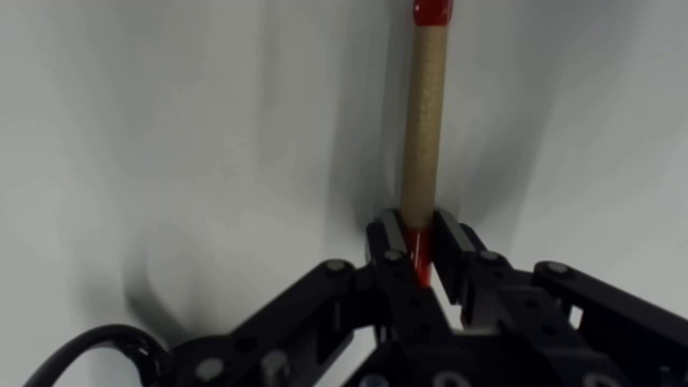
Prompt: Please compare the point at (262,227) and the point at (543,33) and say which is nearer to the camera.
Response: the point at (543,33)

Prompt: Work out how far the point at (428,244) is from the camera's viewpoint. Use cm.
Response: 15.6 centimeters

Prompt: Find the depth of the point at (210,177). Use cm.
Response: 16.7 centimeters

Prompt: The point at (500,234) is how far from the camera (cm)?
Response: 17.2 centimeters

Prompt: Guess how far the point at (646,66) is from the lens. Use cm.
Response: 14.6 centimeters

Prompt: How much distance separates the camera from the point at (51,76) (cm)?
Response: 15.4 centimeters

